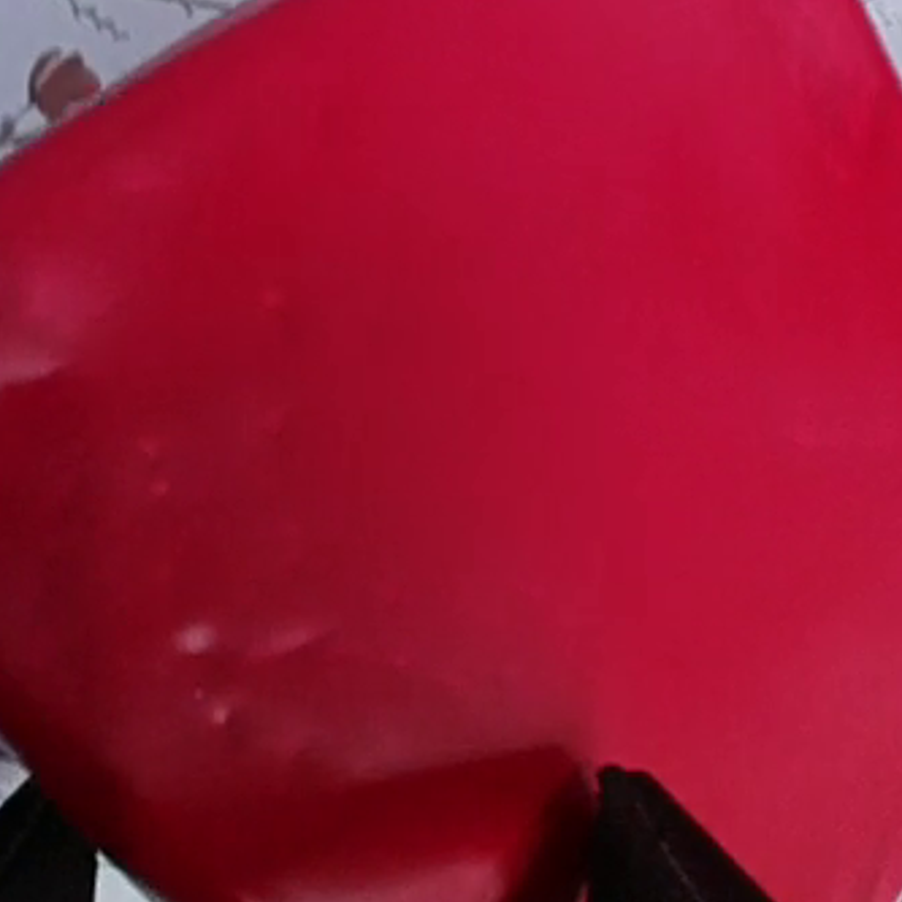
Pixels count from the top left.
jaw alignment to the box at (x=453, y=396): 1.1 cm to the right and 4.6 cm up
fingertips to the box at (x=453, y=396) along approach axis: 1.5 cm
